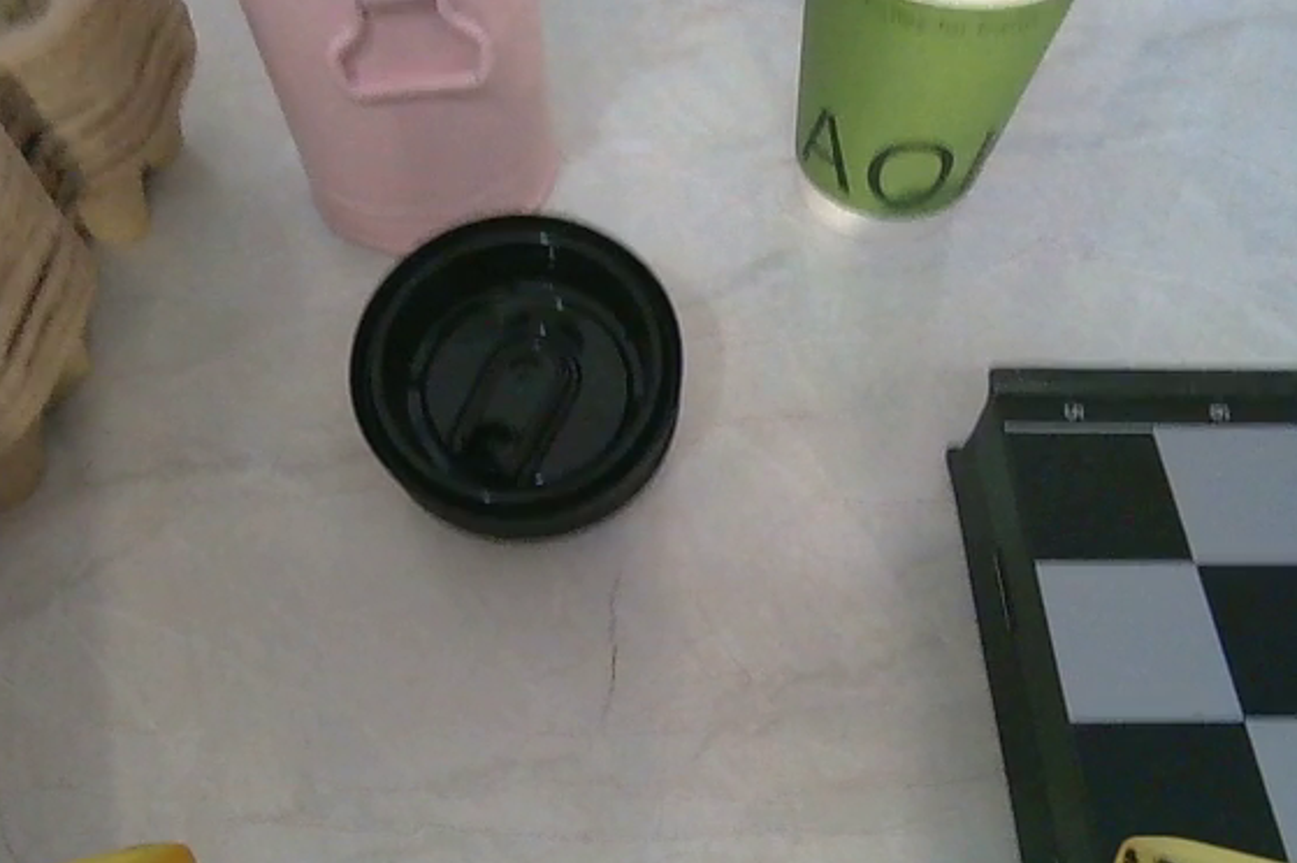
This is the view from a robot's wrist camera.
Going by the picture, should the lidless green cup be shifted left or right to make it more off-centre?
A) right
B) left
A
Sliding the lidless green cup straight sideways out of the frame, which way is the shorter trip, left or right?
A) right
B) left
A
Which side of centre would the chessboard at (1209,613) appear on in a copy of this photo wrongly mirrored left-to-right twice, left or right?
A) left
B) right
B
